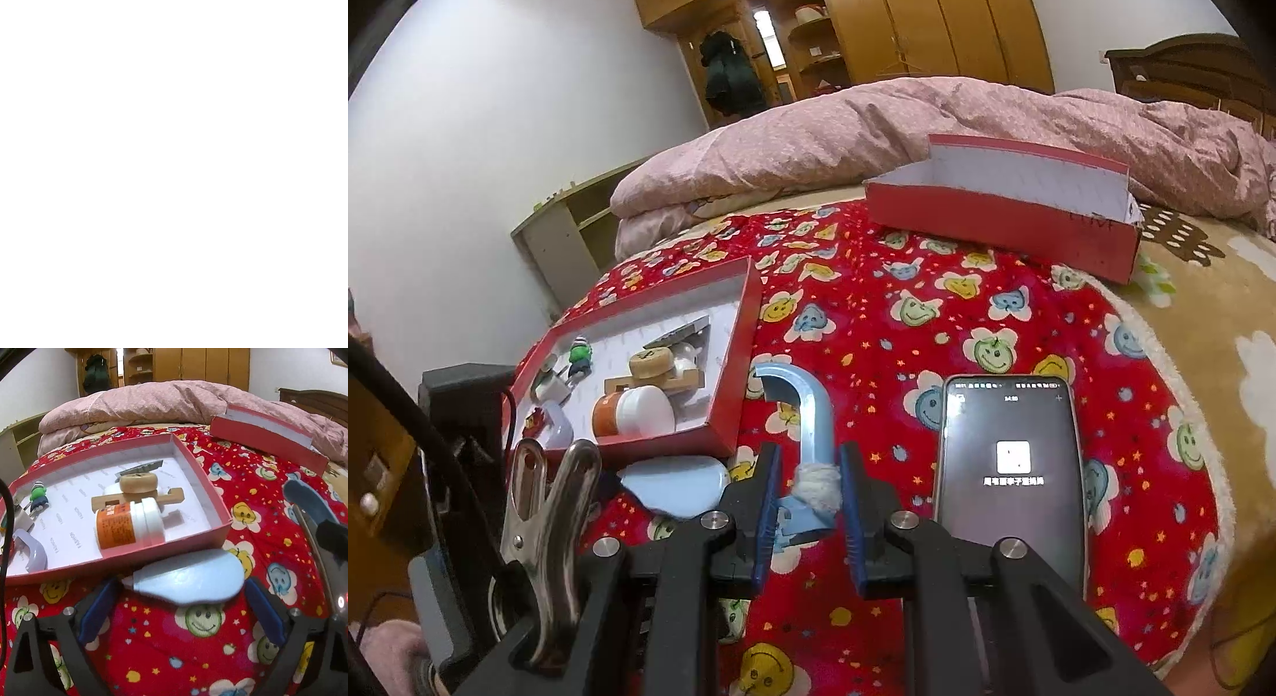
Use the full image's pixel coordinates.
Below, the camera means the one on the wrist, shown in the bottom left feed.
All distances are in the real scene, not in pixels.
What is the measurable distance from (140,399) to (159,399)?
79 millimetres

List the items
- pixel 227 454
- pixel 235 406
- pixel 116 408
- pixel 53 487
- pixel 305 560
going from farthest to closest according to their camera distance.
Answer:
pixel 116 408, pixel 235 406, pixel 227 454, pixel 53 487, pixel 305 560

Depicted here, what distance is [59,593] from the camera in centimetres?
9.9

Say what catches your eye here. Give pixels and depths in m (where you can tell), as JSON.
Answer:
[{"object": "bed", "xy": [254, 497], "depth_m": 0.169}, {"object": "open box", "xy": [216, 497], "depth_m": 0.126}, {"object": "figurine", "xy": [38, 495]}, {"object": "bottle", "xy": [123, 526], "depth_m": 0.094}, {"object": "wooden block", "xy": [102, 503], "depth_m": 0.116}, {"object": "disc", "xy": [138, 483], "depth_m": 0.121}]

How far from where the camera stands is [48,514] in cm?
15.2

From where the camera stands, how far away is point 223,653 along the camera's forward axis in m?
0.077

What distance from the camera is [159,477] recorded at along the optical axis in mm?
187

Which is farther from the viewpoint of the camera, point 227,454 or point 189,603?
point 227,454

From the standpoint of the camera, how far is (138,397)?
0.527 m

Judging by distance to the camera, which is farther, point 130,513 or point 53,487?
point 53,487

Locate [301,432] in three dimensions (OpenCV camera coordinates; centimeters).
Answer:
(35.3, -26.2, 30.6)

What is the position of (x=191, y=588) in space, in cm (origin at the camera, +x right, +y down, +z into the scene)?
(1.0, 4.2, 9.6)

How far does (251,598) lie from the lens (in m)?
0.088

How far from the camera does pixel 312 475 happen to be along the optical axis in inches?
8.27

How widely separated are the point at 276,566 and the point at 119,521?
0.411 feet

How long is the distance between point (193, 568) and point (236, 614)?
4.6 cm

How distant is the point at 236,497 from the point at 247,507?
17 mm

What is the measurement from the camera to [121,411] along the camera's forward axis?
50.9 cm
